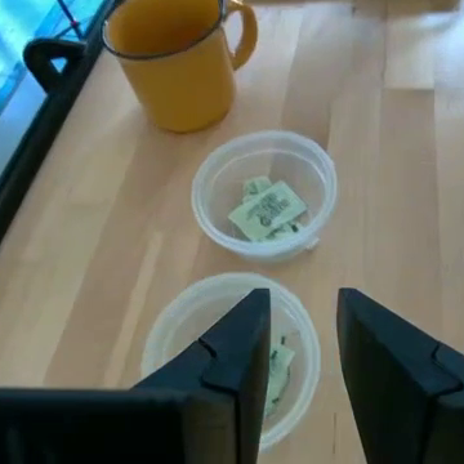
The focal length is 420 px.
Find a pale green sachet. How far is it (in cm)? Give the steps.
Location: (276, 206)
Edge pixels: (256, 194), (278, 228)
Size in pixels = √((278 - 256)² + (228 - 194)²) = 40 px
Real size ≈ 3.4 cm
Distance from the camera = focal length × real size / size in pixels = 420 × 3.4 / 40 = 35.7 cm
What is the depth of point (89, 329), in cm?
32.5
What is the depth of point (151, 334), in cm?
25.7
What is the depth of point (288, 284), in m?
0.319
